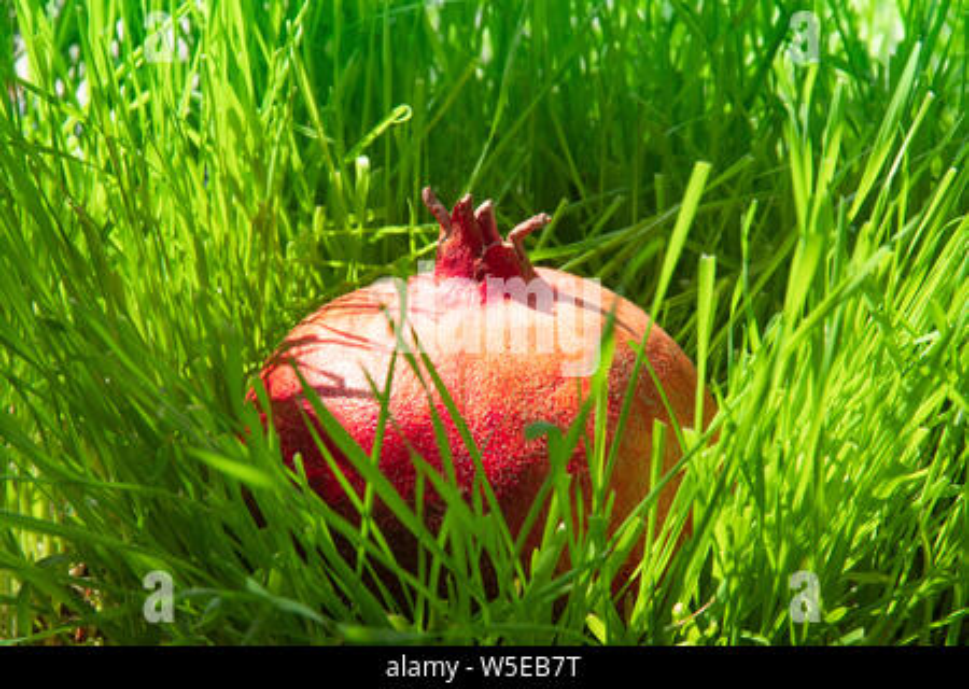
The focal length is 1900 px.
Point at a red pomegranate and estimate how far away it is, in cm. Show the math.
Pixel: (485, 375)
Edges: (261, 375), (692, 375)
Size in pixels = 692 - 261 = 431 px
Actual size ≈ 8.9 cm
Depth = focal length × actual size / size in pixels = 1900 × 8.9 / 431 = 39.2 cm
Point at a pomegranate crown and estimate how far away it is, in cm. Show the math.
Pixel: (479, 242)
Edges: (425, 203), (530, 261)
Size in pixels = √((530 - 425)² + (261 - 203)²) = 120 px
Actual size ≈ 2.6 cm
Depth = focal length × actual size / size in pixels = 1900 × 2.6 / 120 = 41.2 cm
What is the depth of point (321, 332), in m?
0.41
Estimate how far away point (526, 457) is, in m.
0.38
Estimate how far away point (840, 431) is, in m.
0.38
